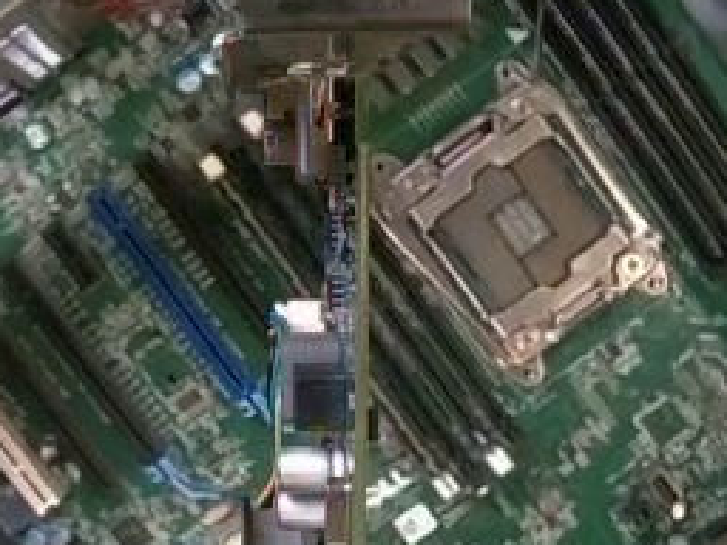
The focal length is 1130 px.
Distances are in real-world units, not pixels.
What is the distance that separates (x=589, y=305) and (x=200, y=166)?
148 mm

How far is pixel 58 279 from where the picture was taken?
395 millimetres

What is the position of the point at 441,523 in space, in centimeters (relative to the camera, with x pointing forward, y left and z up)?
(42.0, -2.8, -9.4)

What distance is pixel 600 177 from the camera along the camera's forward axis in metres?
0.42

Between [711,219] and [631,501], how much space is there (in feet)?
0.35

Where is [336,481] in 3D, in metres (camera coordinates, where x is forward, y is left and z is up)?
(0.154, 0.004, -0.029)

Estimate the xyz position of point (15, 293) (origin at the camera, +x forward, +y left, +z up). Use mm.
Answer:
(389, 124, -7)

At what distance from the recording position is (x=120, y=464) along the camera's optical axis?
1.319 ft

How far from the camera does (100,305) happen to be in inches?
15.66

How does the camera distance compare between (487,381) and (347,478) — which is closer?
(347,478)

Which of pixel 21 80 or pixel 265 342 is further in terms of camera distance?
pixel 265 342

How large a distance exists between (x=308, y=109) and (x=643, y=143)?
279mm

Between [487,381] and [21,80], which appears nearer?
[21,80]

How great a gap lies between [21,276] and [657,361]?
0.764 feet

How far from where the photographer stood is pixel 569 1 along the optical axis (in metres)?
0.41

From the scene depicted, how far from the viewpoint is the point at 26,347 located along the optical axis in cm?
39.4

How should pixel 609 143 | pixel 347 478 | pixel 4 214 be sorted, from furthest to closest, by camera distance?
pixel 609 143 > pixel 4 214 > pixel 347 478

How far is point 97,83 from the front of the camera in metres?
0.39

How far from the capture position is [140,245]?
0.39 meters

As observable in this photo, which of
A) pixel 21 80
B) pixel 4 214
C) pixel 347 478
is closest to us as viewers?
pixel 347 478

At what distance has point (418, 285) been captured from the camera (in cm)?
41.1

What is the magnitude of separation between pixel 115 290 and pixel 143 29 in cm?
9.3
